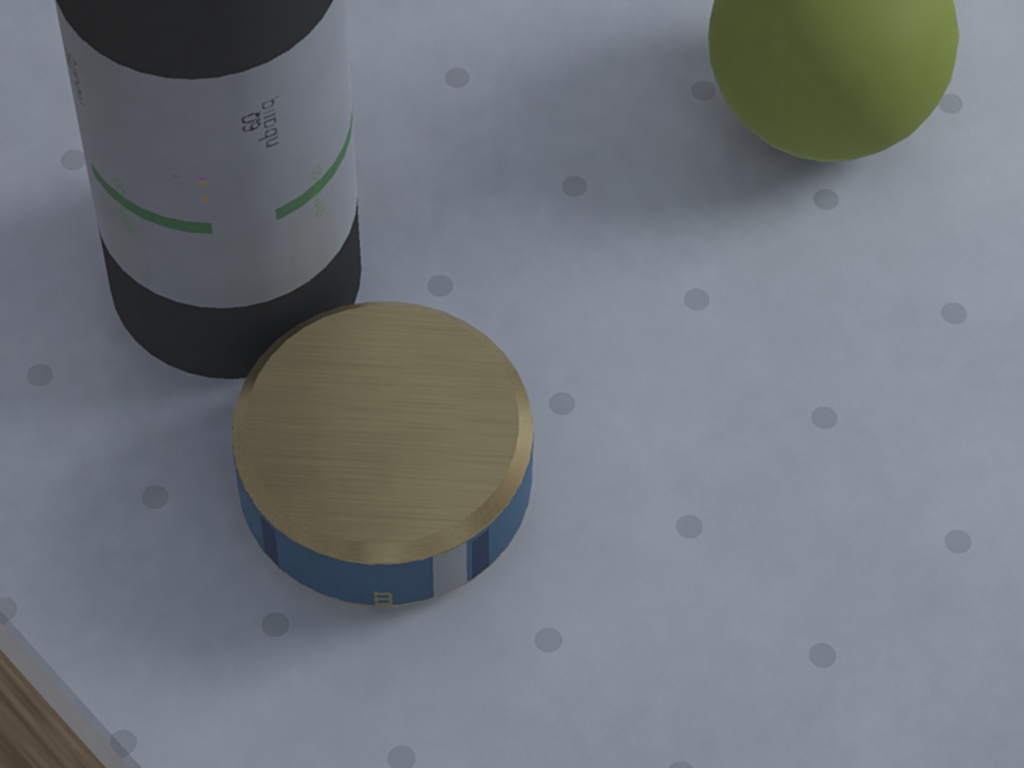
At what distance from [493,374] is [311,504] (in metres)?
0.065

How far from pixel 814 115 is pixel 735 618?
0.499 feet

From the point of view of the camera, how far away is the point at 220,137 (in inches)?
32.19

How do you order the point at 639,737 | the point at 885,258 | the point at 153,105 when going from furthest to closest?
the point at 885,258 > the point at 639,737 > the point at 153,105

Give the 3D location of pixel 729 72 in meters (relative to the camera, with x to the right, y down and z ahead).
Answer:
(0.065, -0.093, 0.932)

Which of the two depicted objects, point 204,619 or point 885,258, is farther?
point 885,258

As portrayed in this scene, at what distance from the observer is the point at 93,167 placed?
2.826ft

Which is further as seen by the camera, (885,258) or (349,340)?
(885,258)

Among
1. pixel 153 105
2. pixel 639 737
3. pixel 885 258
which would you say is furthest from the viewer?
pixel 885 258

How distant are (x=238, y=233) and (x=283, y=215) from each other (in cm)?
1.3

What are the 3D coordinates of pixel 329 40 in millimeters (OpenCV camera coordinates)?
(-48, -90, 817)

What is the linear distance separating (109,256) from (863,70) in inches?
8.89

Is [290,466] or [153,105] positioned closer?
[153,105]

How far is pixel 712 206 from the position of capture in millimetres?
957

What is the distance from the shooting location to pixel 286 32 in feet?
2.601

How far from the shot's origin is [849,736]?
86.8 cm

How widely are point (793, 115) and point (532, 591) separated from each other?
16.2cm

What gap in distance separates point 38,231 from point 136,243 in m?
0.086

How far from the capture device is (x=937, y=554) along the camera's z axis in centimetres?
89.7

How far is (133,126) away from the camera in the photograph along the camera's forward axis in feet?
2.688

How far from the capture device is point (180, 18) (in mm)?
773

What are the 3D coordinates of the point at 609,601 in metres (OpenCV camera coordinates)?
(0.028, 0.062, 0.888)

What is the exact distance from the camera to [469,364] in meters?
0.887
